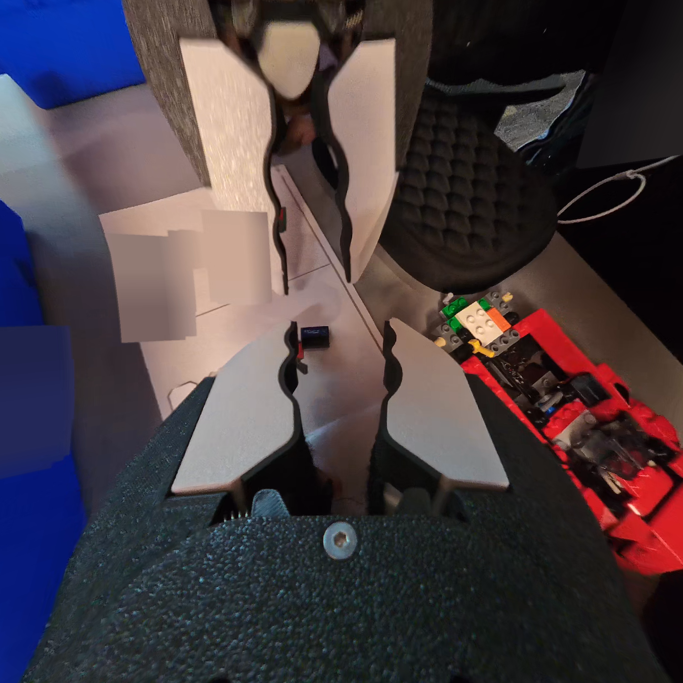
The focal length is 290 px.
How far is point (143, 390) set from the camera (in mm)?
153

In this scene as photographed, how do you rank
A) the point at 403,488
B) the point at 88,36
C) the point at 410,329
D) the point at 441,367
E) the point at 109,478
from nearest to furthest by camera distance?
the point at 403,488
the point at 441,367
the point at 410,329
the point at 109,478
the point at 88,36

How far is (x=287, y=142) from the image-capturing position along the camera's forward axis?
15.4cm

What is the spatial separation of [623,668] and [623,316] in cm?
22.1

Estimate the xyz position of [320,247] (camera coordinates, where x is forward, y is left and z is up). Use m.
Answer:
(0.192, 0.014, 0.063)

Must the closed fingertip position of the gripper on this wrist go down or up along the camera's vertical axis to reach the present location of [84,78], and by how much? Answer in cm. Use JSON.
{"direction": "up", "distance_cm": 18.5}

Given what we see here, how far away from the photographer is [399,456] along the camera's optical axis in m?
0.07

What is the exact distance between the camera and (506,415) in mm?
78

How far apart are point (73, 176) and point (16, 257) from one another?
7.7 cm

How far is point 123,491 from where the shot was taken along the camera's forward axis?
6.2cm

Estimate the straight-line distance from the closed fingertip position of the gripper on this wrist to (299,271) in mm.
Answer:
60

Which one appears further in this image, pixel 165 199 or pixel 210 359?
pixel 165 199

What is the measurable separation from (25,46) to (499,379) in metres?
0.36

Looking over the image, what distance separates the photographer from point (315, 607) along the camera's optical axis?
0.139 feet

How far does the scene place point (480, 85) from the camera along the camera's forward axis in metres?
0.31

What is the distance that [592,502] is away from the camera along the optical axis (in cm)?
12.2

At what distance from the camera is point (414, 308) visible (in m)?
0.18

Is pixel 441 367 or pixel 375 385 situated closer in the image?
pixel 441 367

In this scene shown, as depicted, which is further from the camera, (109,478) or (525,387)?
(525,387)

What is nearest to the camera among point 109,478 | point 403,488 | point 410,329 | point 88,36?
point 403,488

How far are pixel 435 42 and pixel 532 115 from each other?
4.950ft

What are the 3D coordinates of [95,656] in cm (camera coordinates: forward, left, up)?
(3.9, 3.3, -4.2)

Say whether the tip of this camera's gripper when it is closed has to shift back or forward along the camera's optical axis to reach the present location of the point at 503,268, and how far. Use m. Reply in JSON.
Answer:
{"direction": "forward", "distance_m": 0.036}

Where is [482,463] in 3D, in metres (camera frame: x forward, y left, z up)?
(0.066, -0.032, -0.028)

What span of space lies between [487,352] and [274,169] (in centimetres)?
19.4

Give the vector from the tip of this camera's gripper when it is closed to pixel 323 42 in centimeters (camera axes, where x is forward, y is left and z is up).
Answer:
(-3.6, 0.6, 10.5)

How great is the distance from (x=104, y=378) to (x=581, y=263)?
12.24 inches
